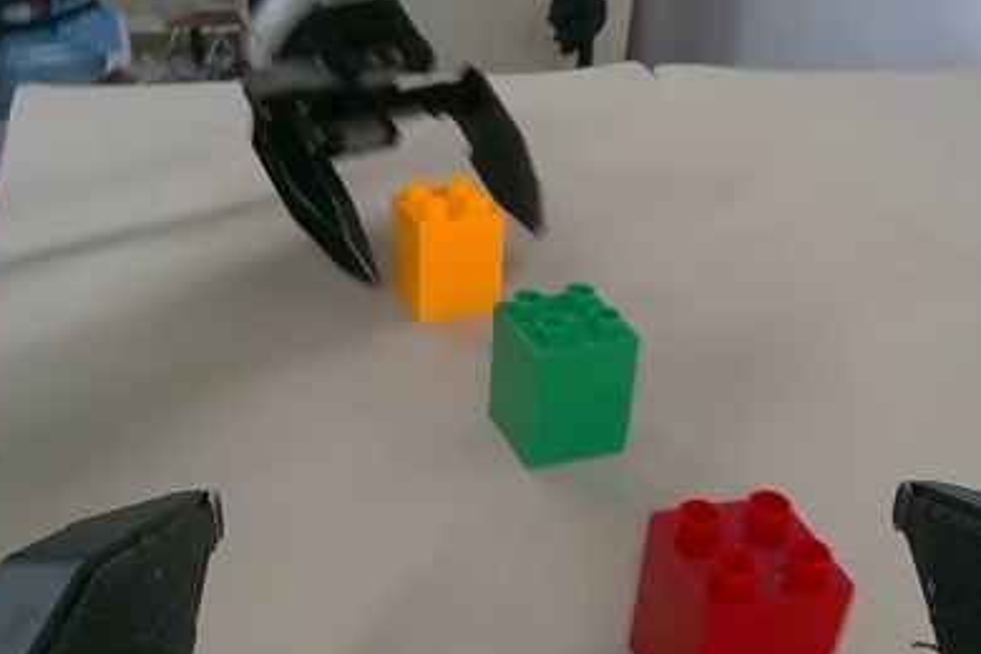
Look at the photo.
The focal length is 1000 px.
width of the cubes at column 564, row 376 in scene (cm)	4.1
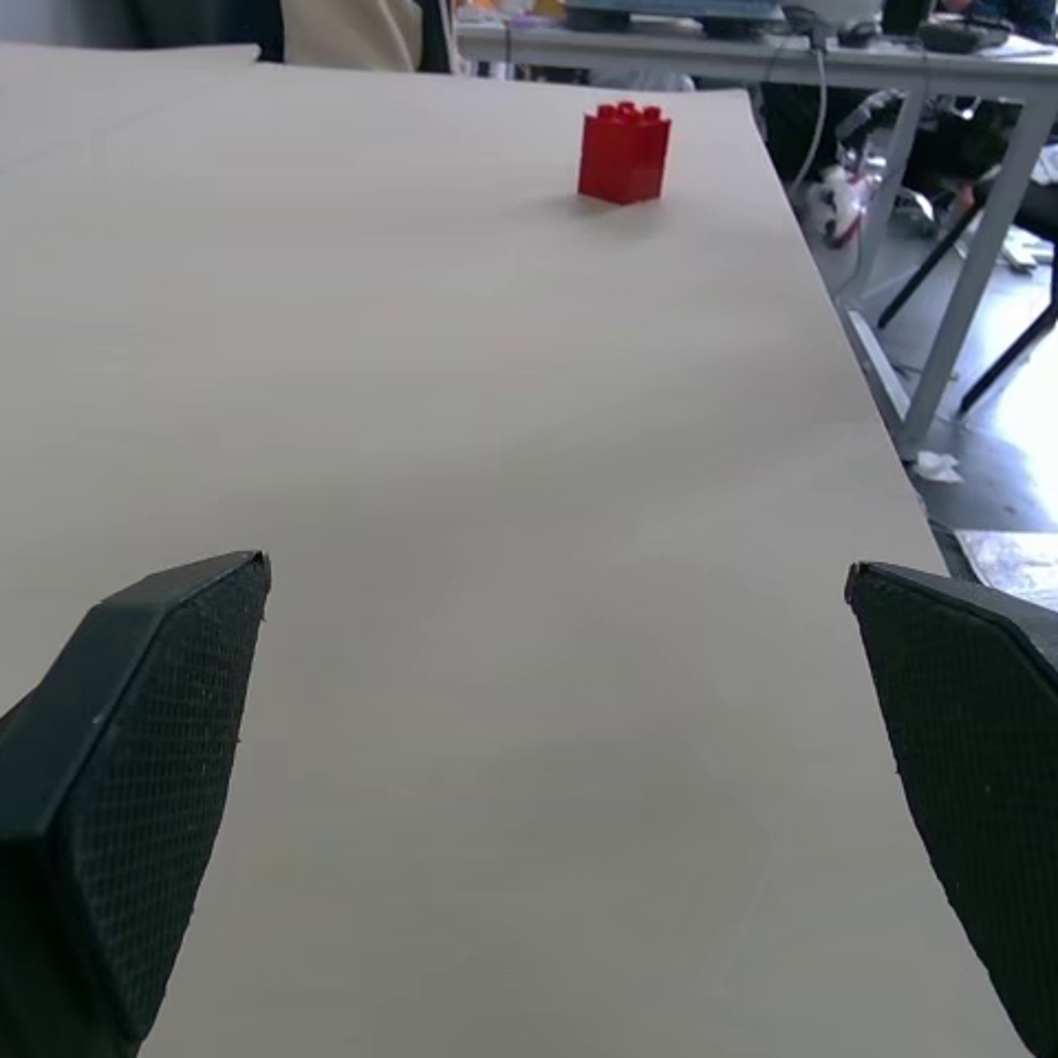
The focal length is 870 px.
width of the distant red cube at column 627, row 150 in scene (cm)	4.5
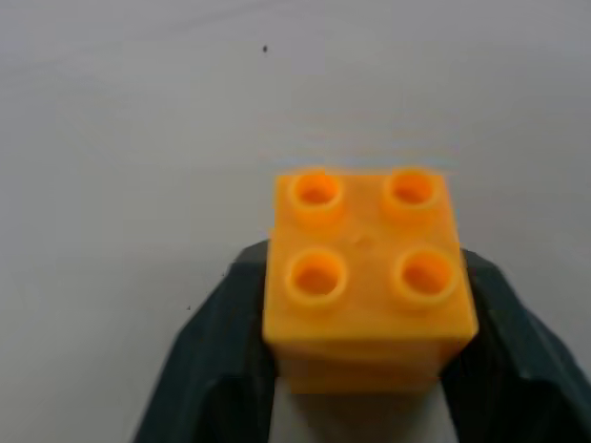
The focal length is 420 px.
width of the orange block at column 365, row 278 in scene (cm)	3.3
